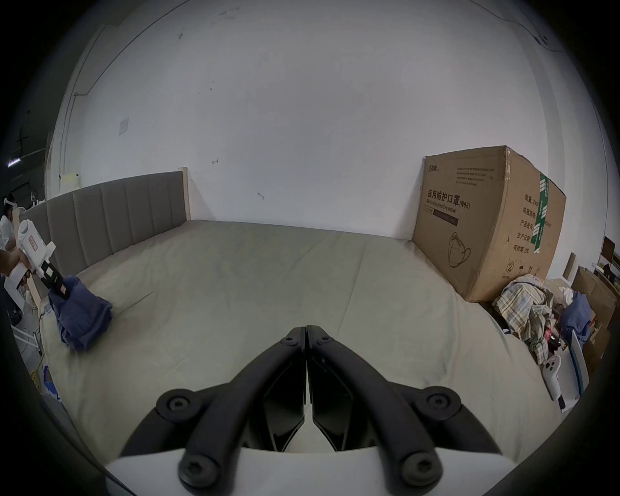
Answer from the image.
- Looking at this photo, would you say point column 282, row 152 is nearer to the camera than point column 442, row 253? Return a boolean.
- false
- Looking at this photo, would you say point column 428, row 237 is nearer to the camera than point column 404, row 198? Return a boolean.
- true
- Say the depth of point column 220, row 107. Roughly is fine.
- 85 centimetres
